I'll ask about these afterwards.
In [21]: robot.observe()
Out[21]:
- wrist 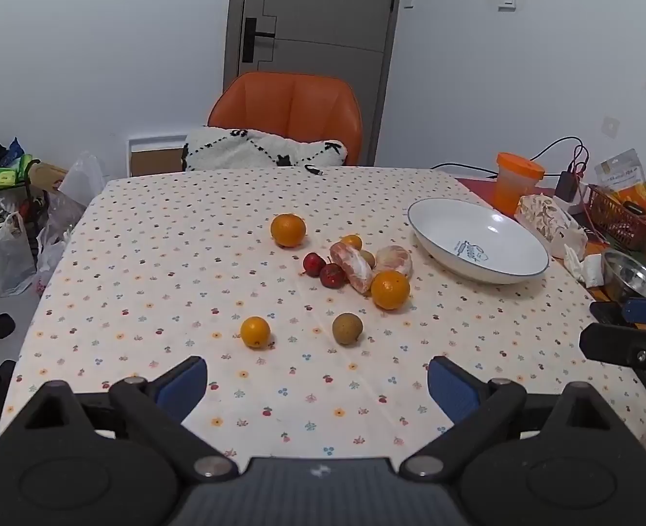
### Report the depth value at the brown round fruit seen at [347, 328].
300 mm.

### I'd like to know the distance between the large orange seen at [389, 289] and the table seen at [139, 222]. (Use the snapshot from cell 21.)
343 mm.

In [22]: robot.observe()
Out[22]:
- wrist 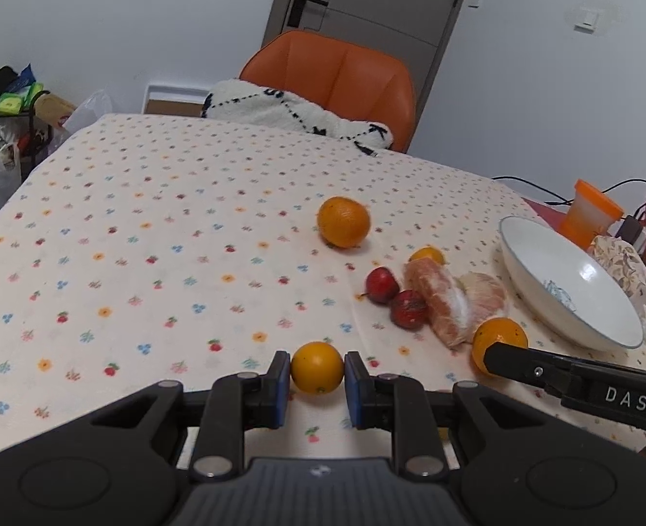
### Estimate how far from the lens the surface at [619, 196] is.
768 mm.

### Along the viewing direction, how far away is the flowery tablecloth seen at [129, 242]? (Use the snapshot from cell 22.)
222 mm.

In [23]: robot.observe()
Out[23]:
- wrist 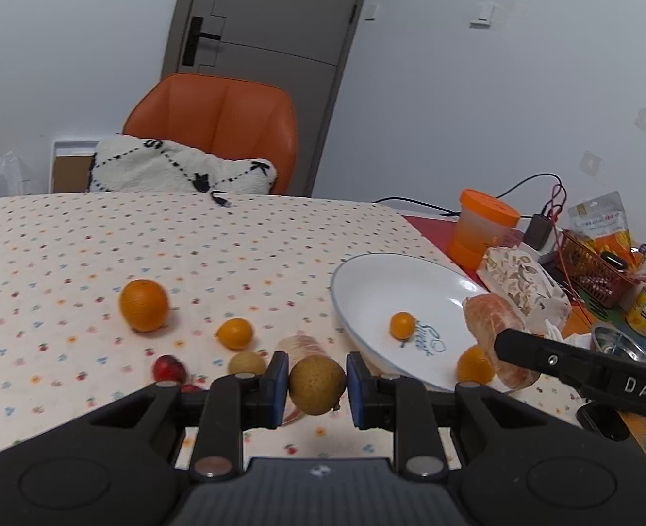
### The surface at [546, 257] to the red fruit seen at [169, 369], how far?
735 mm.

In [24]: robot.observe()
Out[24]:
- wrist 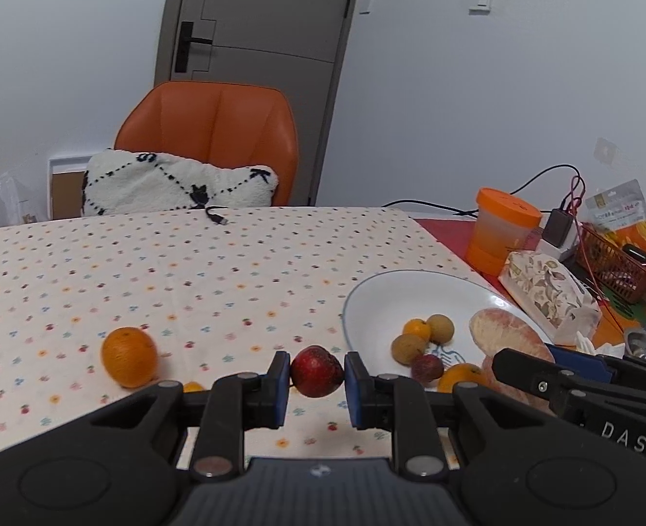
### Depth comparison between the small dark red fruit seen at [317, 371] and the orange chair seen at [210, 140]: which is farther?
The orange chair.

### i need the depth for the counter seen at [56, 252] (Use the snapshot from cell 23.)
305 mm.

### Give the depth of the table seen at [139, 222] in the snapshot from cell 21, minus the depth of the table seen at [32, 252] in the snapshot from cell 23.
157 mm.

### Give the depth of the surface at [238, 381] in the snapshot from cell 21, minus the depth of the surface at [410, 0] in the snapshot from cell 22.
-1111 mm.

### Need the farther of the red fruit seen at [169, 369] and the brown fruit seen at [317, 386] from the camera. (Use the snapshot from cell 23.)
The red fruit.

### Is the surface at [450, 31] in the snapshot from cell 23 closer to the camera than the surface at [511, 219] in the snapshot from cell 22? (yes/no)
No.

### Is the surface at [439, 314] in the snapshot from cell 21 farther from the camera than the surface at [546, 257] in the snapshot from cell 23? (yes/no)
No.

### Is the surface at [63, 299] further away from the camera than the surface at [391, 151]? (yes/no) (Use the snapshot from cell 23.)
No.

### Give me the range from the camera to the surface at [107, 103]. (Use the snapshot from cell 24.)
1250 mm.

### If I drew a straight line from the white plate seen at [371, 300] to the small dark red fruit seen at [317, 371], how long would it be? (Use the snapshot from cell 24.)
179 mm.

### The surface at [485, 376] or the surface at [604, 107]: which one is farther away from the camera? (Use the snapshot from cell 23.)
The surface at [604, 107].

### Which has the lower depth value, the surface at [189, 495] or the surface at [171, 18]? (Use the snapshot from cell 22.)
The surface at [189, 495].

